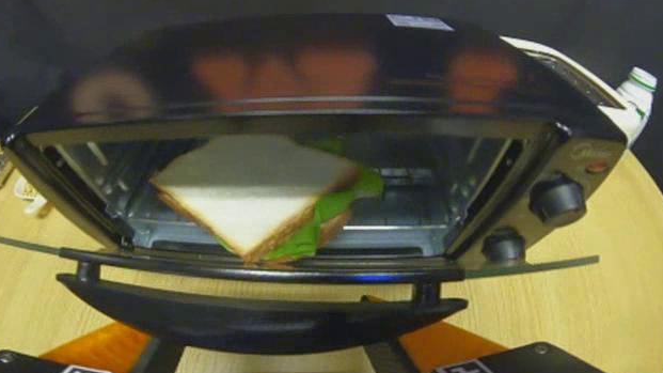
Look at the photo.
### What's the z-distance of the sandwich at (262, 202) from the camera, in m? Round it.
0.24

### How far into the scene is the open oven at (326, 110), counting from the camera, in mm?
149

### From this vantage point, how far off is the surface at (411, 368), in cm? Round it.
9

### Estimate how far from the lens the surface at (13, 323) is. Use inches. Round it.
9

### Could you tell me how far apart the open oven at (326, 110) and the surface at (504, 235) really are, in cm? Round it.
16

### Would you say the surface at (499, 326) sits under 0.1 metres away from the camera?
No.

